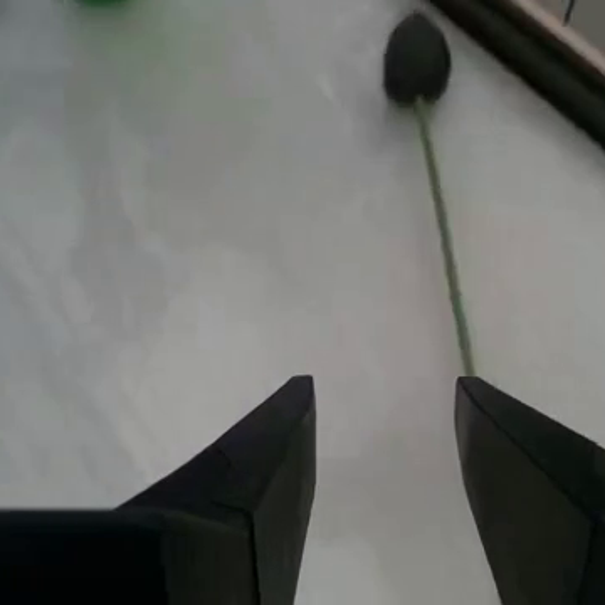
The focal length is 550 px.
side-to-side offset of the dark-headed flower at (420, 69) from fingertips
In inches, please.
1 in to the right

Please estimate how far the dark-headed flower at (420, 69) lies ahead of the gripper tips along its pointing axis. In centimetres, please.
~18 cm

